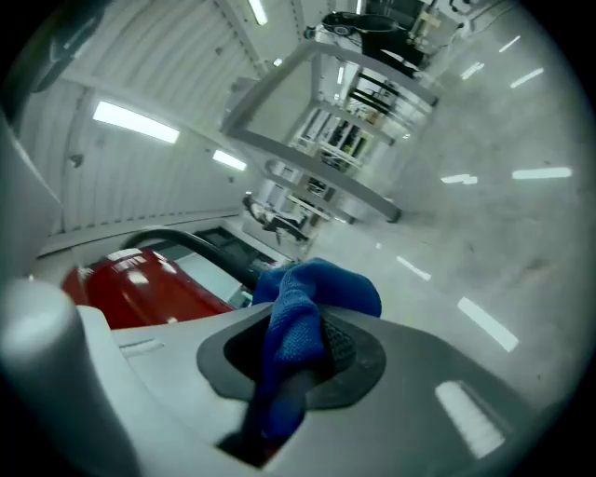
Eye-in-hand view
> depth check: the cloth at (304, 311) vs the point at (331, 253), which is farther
The point at (331, 253).
